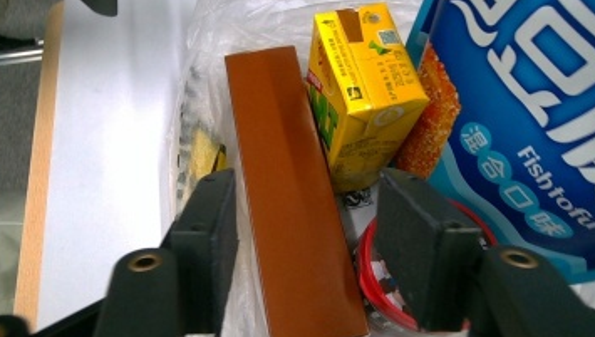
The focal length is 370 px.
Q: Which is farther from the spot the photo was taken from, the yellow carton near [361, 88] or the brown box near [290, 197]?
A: brown box
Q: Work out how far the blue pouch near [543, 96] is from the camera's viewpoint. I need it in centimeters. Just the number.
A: 14
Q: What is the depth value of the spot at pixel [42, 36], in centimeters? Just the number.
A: 118
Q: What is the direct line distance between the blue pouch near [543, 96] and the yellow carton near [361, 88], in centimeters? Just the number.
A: 7
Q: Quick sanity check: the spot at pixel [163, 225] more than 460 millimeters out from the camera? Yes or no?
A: No
